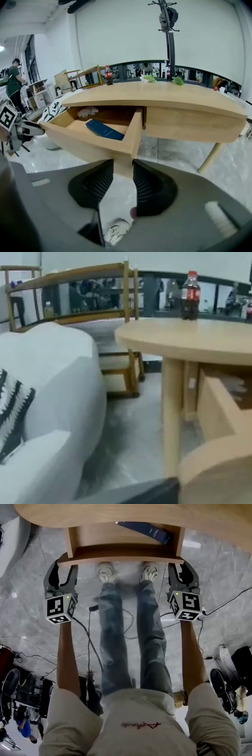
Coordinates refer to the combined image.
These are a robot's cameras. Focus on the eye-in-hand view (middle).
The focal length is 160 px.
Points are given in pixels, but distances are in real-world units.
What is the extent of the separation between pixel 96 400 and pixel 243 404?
40.5 centimetres

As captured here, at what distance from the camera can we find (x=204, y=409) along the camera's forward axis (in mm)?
190

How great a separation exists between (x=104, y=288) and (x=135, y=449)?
55.69 inches

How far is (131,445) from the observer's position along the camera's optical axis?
25.84 inches

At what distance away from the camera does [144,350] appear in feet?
0.701

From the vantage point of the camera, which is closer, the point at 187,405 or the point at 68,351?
the point at 187,405

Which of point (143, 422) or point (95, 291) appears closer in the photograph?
point (143, 422)

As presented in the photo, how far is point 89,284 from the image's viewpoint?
1.568m

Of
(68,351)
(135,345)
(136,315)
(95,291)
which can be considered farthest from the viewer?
(95,291)

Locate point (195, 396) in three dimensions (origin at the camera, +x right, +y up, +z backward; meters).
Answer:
(0.098, -0.027, -0.228)

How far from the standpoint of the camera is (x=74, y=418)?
17.05 inches

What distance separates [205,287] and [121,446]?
4.706ft

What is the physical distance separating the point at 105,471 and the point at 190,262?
1425 millimetres

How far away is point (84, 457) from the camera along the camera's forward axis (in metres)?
0.488

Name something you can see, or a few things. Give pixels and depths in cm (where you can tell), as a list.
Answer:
- cola bottle (189,297): 47.2 cm
- striped cushion (6,439)

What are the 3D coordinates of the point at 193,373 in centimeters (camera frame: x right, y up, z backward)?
(8.8, 0.7, -21.2)

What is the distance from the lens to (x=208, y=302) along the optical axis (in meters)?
1.348

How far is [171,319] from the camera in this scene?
549mm
